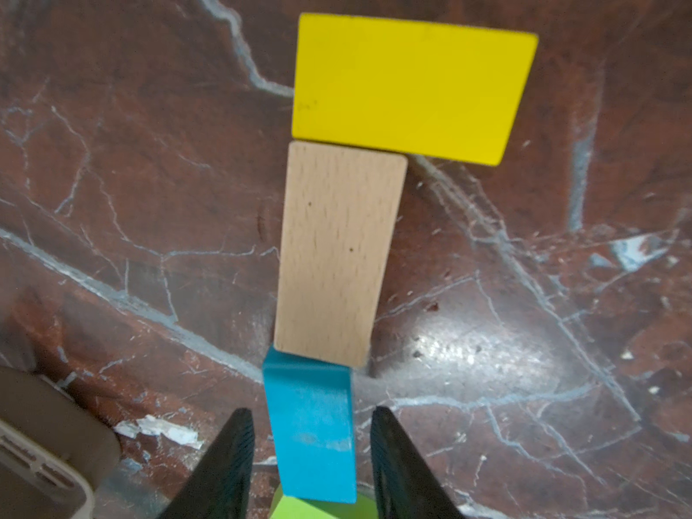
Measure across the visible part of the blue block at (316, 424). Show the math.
Physical size ≈ 2.9 cm
Opposite edges: (271, 427), (352, 423)
Size in pixels = √((352 - 271)² + (427 - 423)²) = 81 px
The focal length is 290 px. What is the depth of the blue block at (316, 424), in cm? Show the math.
Depth = focal length × physical size / size in pixels = 290 × 2.9 / 81 = 10.4 cm
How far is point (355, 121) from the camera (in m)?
0.070
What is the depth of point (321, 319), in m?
0.086
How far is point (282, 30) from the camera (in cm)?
7.7
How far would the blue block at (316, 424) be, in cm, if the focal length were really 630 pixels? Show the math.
Depth = focal length × physical size / size in pixels = 630 × 2.9 / 81 = 22.6 cm
